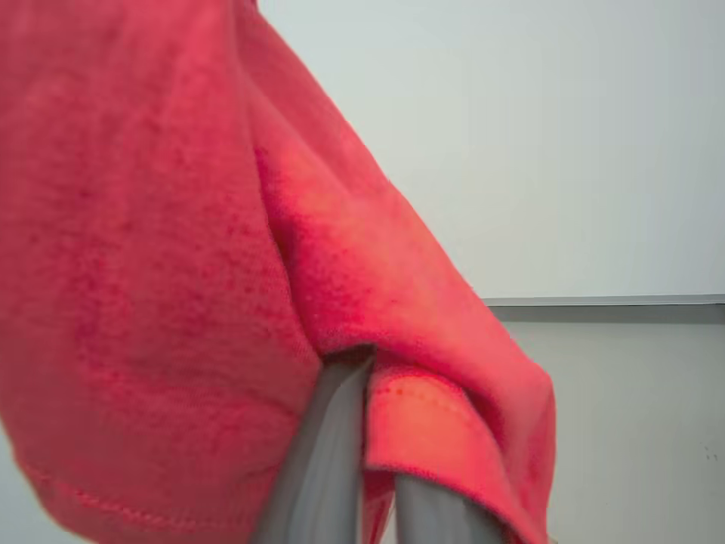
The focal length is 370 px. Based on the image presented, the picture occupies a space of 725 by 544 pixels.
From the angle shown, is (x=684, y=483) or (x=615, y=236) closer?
(x=684, y=483)

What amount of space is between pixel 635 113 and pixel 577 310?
0.39m

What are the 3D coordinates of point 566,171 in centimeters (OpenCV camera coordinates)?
(31.6, -15.6, 56.5)

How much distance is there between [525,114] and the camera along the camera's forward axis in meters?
0.55

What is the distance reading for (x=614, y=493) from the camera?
0.47 m

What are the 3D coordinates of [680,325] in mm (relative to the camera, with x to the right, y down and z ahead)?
(559, 94, 634)

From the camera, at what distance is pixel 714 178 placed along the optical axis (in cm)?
49.3

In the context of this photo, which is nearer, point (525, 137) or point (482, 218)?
point (525, 137)

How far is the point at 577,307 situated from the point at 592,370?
0.543ft

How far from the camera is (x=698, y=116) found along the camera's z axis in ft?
1.52

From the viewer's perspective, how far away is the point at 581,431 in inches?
21.50

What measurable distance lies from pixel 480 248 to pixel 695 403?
0.40 metres

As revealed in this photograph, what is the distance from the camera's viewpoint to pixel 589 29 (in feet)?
1.51

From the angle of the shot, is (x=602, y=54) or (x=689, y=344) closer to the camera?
(x=602, y=54)

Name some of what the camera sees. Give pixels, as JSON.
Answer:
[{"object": "garment", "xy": [146, 265]}]

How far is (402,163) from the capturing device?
26.21 inches

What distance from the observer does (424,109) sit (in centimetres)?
59.7

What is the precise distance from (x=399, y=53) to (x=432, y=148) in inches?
6.11
